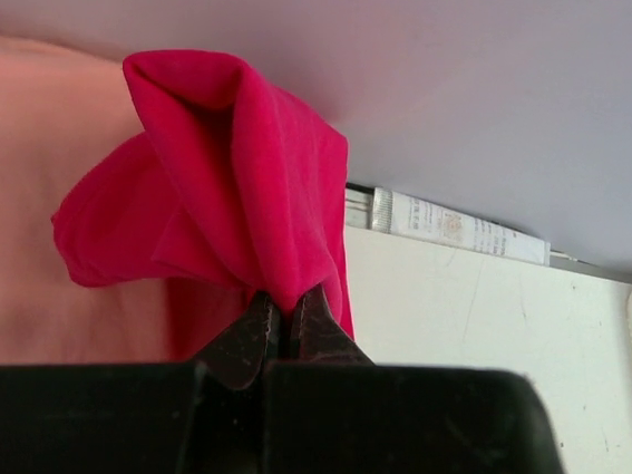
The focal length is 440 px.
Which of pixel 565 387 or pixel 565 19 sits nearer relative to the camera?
pixel 565 19

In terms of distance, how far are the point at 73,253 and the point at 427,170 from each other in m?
0.294

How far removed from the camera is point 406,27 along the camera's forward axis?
212 mm

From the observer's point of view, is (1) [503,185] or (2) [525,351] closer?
(1) [503,185]

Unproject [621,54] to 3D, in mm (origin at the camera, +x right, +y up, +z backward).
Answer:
(156, 94, -225)

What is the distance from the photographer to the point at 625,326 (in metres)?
0.670

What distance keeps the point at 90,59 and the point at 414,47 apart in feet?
0.571

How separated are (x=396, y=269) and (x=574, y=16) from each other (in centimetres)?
26.0

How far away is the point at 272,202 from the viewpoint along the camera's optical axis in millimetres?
119

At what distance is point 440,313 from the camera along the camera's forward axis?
444 millimetres

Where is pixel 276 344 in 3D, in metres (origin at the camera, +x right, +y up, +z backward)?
(-0.008, -0.022, -0.090)

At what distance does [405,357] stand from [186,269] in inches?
12.51

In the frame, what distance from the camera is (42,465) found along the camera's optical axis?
0.097ft

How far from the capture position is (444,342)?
438 mm

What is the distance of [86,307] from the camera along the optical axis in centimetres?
23.2

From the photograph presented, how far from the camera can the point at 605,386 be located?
1.980ft

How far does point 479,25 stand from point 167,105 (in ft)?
0.527

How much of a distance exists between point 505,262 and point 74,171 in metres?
0.463

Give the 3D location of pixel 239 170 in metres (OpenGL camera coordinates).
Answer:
(-0.021, 0.018, -0.120)

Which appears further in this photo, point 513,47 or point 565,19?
point 513,47

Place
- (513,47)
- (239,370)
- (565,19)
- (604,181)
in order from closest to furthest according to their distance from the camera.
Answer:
(239,370)
(565,19)
(513,47)
(604,181)

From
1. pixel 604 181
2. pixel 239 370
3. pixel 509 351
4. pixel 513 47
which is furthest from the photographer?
pixel 509 351

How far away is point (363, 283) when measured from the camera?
1.293 ft
